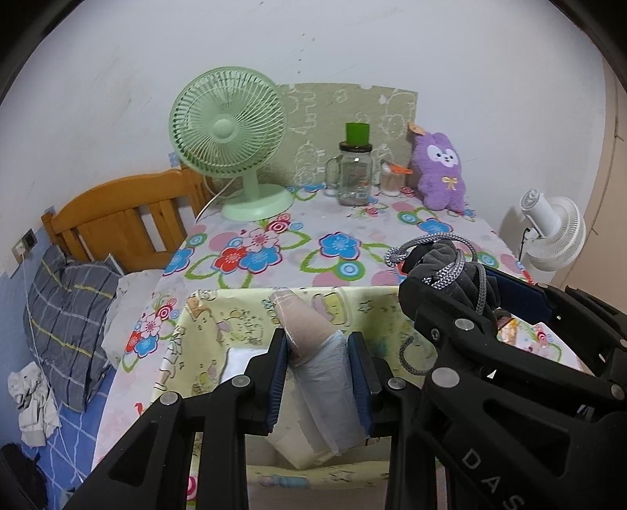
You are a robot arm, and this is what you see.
farther one between the open yellow fabric bin at (219, 314) and the flowered table at (298, 235)	flowered table
farther one between point (364, 312) and the soft wrapped packet at (319, 372)	point (364, 312)
farther one between point (199, 253) and point (165, 377)	point (199, 253)
farther one between point (216, 401) and point (182, 157)	point (182, 157)
